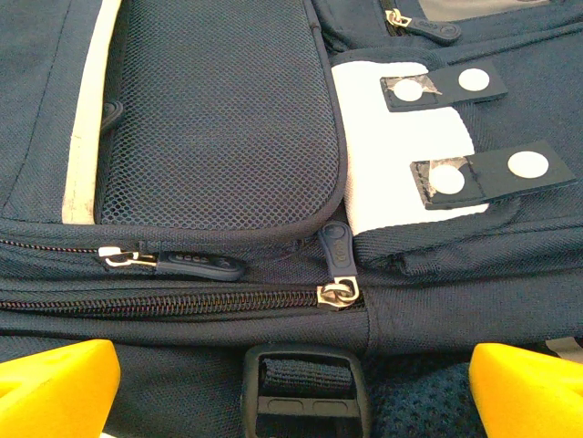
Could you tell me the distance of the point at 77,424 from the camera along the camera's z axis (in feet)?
0.256

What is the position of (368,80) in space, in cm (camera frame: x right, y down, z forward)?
(4.1, -7.5, 19.3)

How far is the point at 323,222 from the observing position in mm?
134

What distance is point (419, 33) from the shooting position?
0.230m

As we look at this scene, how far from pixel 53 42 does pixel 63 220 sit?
10.4cm

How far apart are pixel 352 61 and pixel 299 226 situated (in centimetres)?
12.3

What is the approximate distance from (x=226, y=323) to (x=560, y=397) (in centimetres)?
10.0

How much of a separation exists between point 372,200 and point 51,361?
0.118 meters

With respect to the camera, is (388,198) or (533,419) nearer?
(533,419)

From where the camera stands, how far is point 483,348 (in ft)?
0.287

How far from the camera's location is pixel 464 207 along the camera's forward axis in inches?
5.68

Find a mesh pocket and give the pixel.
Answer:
[219, 119]

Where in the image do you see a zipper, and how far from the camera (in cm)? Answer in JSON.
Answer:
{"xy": [183, 302], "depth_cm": 13.0}

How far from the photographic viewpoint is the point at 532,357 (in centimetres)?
8.1

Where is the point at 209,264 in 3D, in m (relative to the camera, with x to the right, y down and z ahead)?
(-0.032, 0.017, 0.133)

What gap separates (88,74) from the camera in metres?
0.152

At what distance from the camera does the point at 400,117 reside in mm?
177

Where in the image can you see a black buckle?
(305,384)

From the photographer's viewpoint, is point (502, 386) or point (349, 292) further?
point (349, 292)

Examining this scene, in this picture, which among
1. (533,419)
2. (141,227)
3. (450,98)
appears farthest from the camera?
(450,98)
